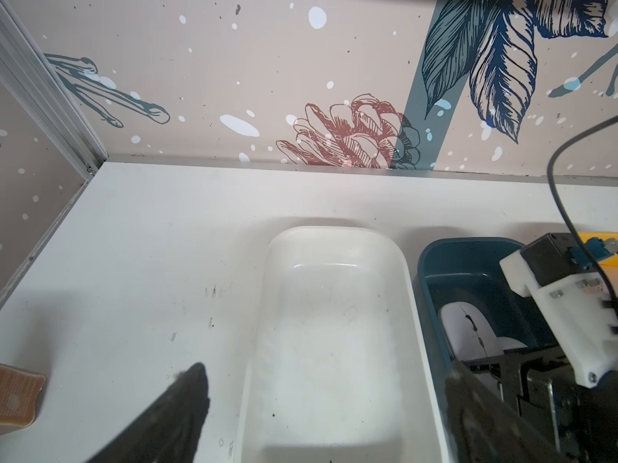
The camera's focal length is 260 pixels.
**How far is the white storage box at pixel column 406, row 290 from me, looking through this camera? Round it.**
About 11 in.

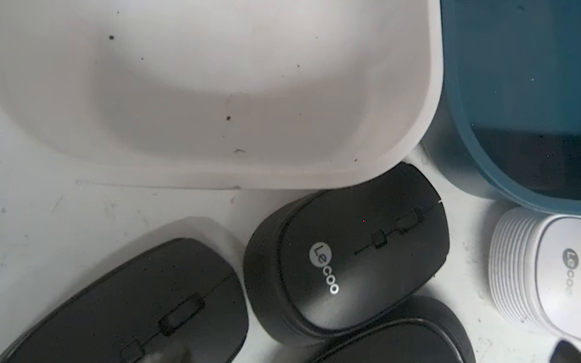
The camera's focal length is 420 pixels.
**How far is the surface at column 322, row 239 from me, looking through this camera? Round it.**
About 7 in.

